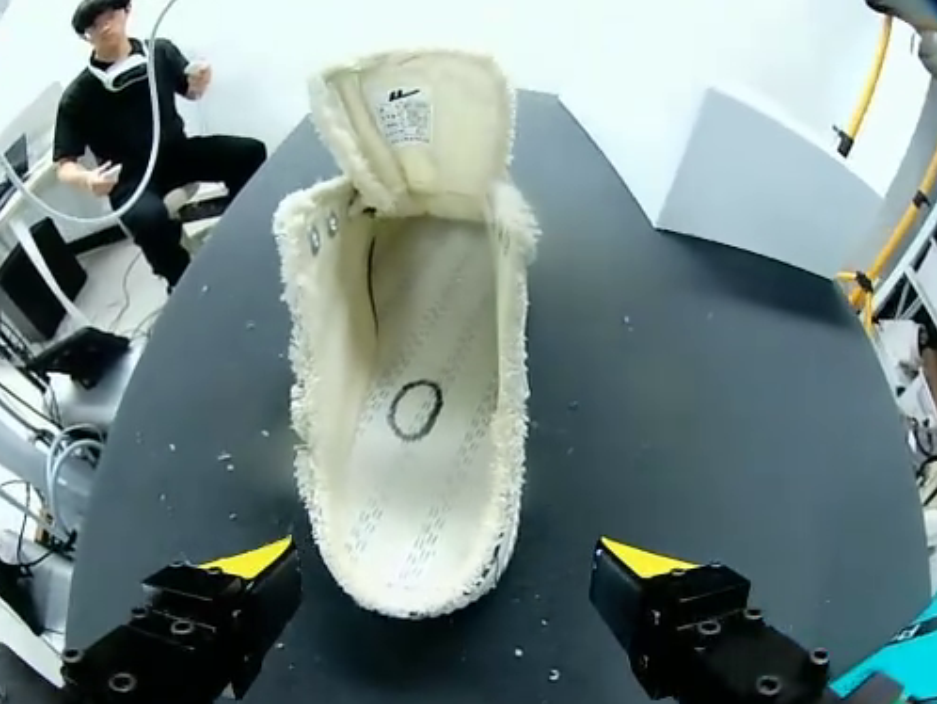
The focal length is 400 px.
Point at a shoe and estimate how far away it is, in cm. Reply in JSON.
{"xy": [407, 368], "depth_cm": 19.2}
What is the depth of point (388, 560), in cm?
14.6
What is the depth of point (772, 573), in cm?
14.9
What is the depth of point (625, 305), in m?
0.234
